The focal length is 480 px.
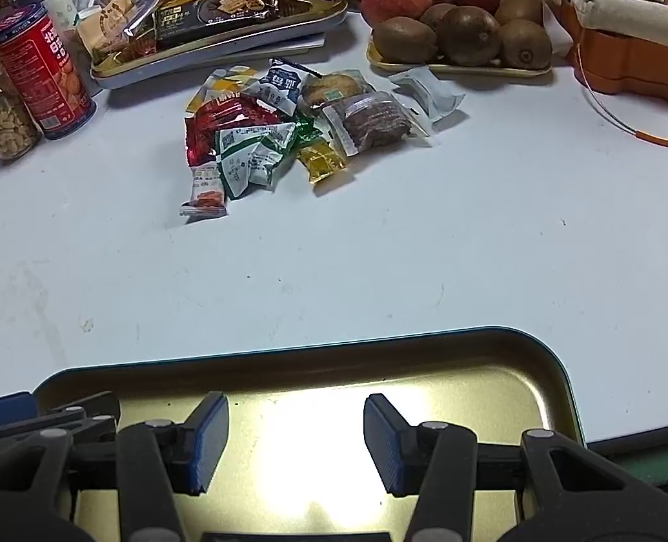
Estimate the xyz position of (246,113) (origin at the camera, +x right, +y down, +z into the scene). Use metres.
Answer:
(-0.071, -0.133, 0.386)

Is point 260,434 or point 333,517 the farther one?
point 260,434

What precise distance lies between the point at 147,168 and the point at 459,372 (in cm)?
32.8

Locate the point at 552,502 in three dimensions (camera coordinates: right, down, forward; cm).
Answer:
(3.5, 3.5, 6.3)

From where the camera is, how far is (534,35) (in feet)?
1.27

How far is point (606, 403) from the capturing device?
0.771 feet

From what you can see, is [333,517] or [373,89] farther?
[373,89]

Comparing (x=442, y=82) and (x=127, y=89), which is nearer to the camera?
(x=442, y=82)

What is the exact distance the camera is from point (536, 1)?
1.396ft

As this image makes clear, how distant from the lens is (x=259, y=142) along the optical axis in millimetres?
364

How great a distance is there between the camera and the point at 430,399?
24.5 cm

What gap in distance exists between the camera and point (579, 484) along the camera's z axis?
75 mm

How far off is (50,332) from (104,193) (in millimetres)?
147

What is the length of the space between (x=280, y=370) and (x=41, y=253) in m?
0.27

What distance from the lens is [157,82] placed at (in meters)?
0.52

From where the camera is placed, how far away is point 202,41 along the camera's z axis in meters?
0.45

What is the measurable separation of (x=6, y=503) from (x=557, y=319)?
28.6cm

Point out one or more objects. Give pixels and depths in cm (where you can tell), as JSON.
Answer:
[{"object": "clear-wrapped brown cake", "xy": [376, 120]}, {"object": "small gold sachet", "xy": [322, 160], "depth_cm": 36.1}]
